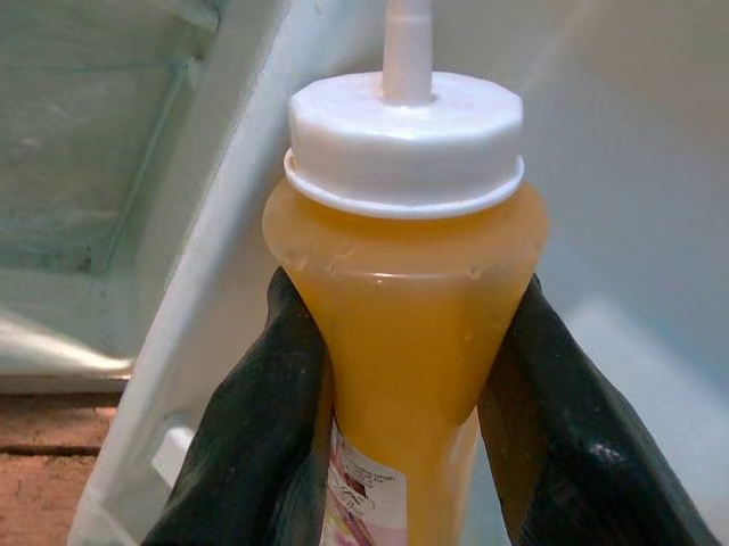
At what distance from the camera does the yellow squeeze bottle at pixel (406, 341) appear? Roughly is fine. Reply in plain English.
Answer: 6 centimetres or so.
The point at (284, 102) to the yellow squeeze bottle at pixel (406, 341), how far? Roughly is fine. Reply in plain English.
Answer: ~4 centimetres
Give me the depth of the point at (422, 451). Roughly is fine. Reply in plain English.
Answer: It's 8 centimetres away.
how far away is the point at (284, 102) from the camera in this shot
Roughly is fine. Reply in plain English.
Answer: 7 centimetres from the camera.
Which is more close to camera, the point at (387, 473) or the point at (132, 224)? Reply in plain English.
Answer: the point at (387, 473)
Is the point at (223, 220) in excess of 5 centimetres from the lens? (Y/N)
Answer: Y
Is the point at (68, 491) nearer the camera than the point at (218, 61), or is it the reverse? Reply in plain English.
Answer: the point at (218, 61)
